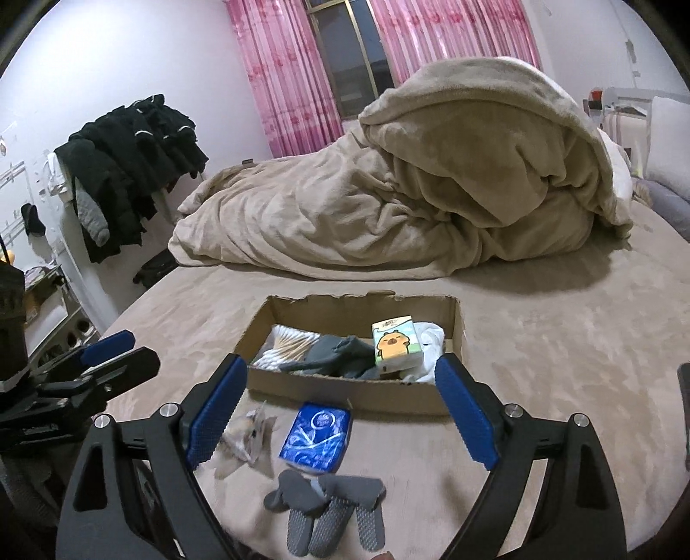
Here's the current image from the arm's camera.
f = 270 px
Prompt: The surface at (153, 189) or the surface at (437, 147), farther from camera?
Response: the surface at (153, 189)

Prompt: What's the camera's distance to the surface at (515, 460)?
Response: 4.8 centimeters

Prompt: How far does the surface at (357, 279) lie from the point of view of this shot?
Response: 48.5 centimeters

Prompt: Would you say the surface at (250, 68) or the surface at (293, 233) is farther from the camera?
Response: the surface at (250, 68)

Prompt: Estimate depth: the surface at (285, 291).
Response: 51.2 centimeters

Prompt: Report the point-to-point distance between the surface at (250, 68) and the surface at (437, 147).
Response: 327.2 centimeters

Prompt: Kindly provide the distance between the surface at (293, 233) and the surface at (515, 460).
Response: 50.6 centimeters

